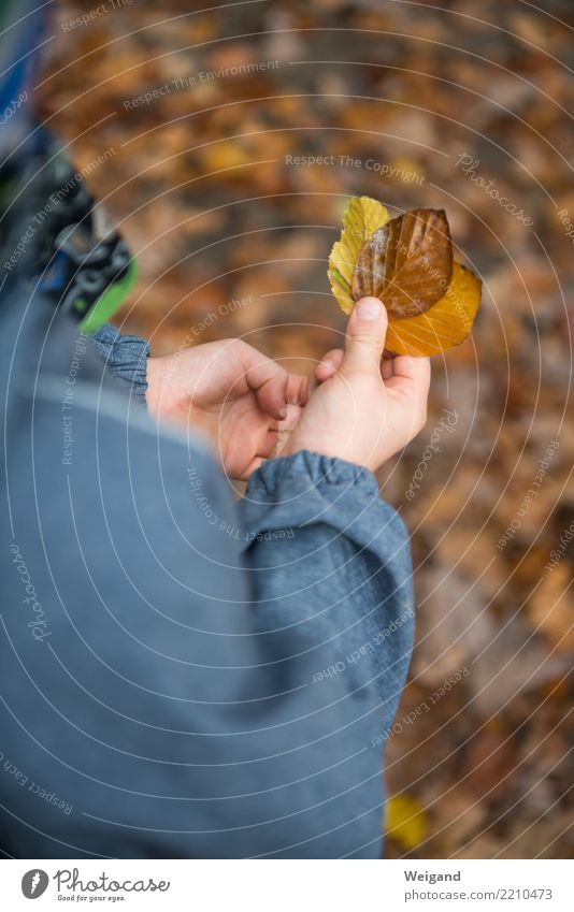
To grasp the brown leaf located at (406, 263), the gripper must open about 50 mm.
